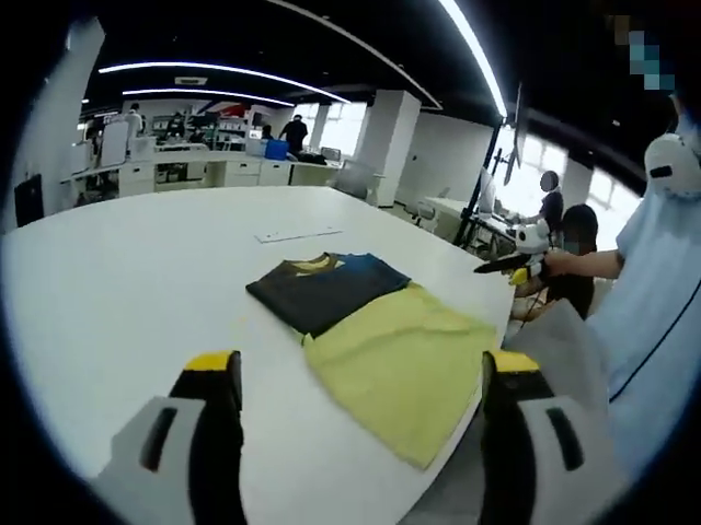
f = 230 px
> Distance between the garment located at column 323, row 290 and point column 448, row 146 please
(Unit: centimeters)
My estimate is 507.3 cm.
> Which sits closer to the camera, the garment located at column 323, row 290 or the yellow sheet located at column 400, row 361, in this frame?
The yellow sheet is closer.
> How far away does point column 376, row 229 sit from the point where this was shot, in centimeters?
Roughly 86.2 cm.
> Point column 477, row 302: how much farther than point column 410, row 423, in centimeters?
Point column 477, row 302 is 32.0 cm farther back.
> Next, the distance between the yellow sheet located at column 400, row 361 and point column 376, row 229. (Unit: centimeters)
60.8 cm
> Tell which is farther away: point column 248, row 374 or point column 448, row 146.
Point column 448, row 146 is more distant.
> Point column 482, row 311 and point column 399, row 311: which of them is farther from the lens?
Point column 482, row 311 is the farther one.
